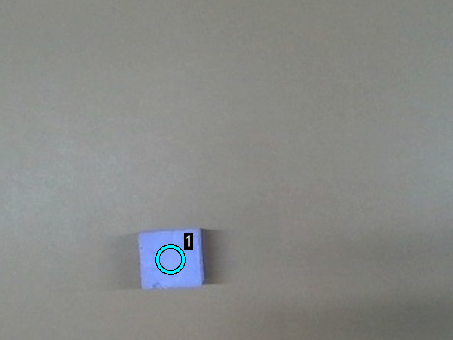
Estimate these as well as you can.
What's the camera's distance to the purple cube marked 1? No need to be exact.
533 mm

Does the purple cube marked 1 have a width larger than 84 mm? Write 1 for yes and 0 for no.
0

